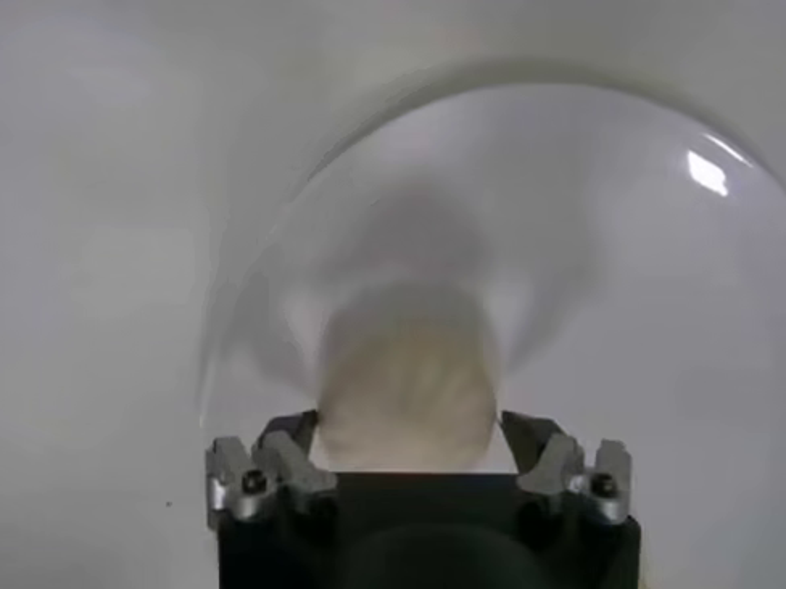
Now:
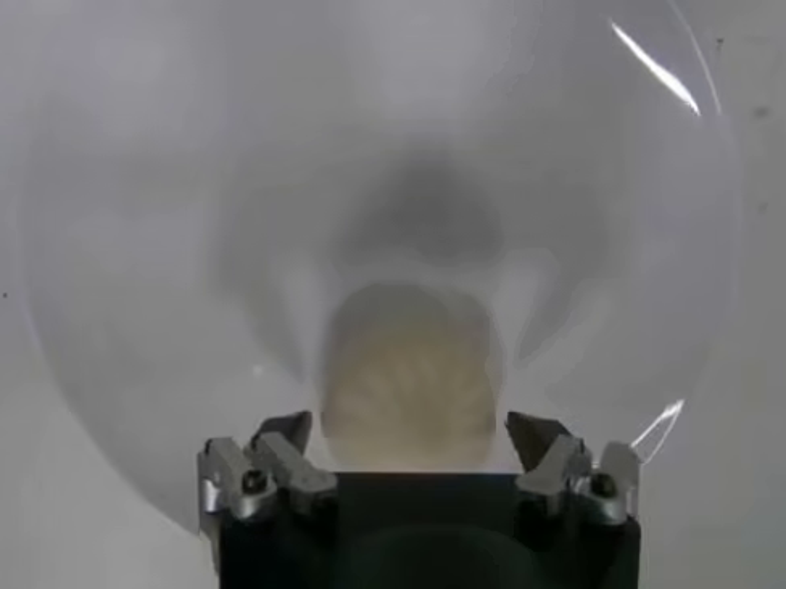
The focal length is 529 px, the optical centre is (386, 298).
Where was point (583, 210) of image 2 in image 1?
[714, 393]
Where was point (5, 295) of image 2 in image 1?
[172, 503]
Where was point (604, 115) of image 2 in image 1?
[732, 306]
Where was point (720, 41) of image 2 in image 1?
out of view
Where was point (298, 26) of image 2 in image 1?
[451, 244]
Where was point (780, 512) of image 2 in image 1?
out of view
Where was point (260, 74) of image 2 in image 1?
[415, 289]
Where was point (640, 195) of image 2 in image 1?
[769, 379]
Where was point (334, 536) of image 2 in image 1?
on the gripper
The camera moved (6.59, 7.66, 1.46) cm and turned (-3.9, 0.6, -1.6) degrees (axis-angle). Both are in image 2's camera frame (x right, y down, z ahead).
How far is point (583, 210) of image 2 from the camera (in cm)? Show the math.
Match in image 1: (714, 393)
Lens distortion: small
Without the rotation = (714, 393) rotated by (3.9, -0.6, 1.6) degrees = (701, 365)
Parallax in y = 365 - 210 = 155 px
Pixels from centre = 365 - 298 = 67 px
Depth = (focal length * move down - pixels from centre * move ahead) / parallax = (529 * 7.66 - 67 * 1.46) / 155 = (4052.14 - 97.82) / 155 = 3954.32 / 155 = 25.5 cm
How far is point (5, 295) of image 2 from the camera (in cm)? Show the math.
Match in image 1: (172, 503)
Lens distortion: small
Without the rotation = (172, 503) rotated by (3.9, -0.6, 1.6) degrees = (166, 457)
Parallax in y = 457 - 295 = 162 px
Pixels from centre = 457 - 298 = 159 px
Depth = (focal length * move down - pixels from centre * move ahead) / parallax = (529 * 7.66 - 159 * 1.46) / 162 = (4052.14 - 232.14) / 162 = 3820 / 162 = 23.6 cm
